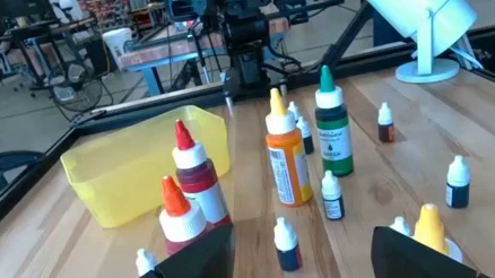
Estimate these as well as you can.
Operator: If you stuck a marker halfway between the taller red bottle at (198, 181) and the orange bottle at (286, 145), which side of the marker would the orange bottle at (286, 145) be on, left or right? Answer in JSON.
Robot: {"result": "right"}
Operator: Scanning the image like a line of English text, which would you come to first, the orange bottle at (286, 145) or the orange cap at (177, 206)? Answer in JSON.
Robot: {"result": "the orange cap"}
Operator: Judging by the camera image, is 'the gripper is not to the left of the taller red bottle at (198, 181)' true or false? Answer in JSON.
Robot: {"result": "true"}
